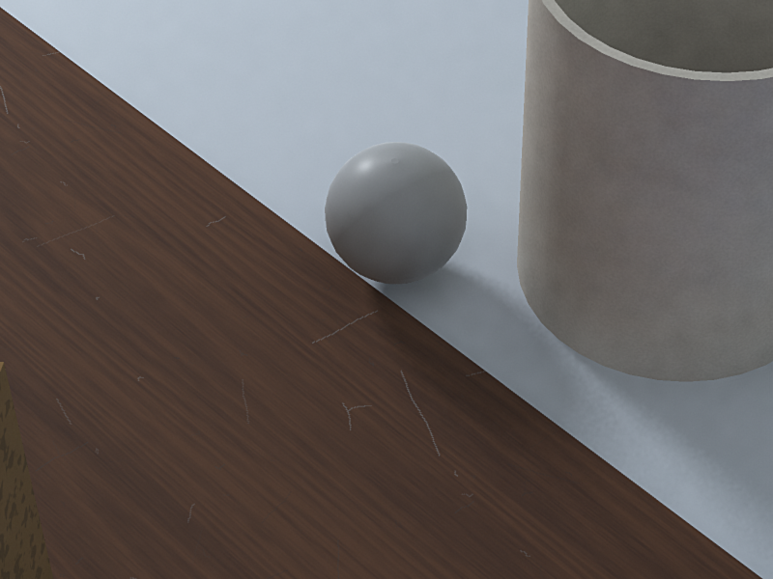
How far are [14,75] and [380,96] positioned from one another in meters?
0.116

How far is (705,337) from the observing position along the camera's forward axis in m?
0.543

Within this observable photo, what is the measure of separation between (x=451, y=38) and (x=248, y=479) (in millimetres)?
190

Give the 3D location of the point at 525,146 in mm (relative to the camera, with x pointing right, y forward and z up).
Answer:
(37, 546, 38)

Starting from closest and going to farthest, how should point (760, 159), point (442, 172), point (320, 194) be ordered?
1. point (760, 159)
2. point (442, 172)
3. point (320, 194)

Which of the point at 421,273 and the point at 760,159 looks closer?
the point at 760,159

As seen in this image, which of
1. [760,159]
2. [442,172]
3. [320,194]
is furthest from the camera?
[320,194]

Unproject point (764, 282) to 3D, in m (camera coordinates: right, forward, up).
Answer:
(0.099, 0.532, 0.002)

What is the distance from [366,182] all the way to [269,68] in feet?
0.352

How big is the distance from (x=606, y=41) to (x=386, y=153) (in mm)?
71

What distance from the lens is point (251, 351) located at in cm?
56.3

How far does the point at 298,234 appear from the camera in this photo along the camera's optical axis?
59.5cm

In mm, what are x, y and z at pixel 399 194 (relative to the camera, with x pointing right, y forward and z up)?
(4, 552, 26)

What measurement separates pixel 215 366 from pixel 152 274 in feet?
0.133

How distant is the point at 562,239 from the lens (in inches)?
21.24

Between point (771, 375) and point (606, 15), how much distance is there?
10.9 centimetres

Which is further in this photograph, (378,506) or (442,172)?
(442,172)

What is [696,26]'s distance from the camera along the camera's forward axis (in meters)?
0.575

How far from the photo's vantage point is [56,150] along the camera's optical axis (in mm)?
621

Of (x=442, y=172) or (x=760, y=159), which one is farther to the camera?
(x=442, y=172)

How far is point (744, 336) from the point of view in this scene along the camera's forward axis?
54.5 centimetres

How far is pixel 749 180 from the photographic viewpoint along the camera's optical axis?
502mm

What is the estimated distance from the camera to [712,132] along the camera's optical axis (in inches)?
19.27
